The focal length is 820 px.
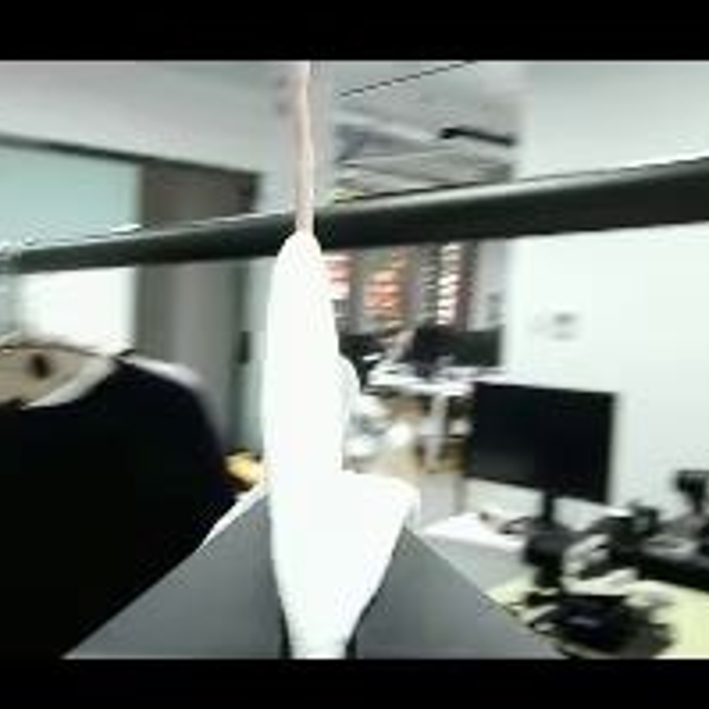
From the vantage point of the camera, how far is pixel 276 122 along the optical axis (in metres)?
5.007

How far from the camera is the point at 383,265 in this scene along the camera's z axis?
473.4 centimetres

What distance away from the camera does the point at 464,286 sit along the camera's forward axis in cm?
484.5

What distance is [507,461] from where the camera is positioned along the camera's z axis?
2.129m

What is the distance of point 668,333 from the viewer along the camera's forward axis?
8.376 feet

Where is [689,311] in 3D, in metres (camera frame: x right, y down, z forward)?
(0.999, -0.125, 2.516)

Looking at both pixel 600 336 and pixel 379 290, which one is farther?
pixel 379 290

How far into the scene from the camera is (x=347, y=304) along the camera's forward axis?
467.8 centimetres

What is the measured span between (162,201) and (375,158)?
57.26 inches

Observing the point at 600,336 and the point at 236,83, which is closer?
the point at 600,336

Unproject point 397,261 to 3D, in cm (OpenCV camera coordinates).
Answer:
(24.4, -53.1, 475.5)

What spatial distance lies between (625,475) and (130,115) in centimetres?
333.0

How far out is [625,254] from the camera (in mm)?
2662

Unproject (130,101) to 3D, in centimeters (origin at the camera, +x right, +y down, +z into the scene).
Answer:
(-123.9, -139.4, 454.1)

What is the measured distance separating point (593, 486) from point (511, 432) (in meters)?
0.239

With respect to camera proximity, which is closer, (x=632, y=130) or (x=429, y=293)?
(x=632, y=130)

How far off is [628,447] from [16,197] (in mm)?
3323

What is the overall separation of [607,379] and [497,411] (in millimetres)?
690

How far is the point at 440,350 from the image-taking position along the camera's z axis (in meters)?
4.682

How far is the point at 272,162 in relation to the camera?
197.54 inches

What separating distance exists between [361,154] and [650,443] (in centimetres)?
329.6
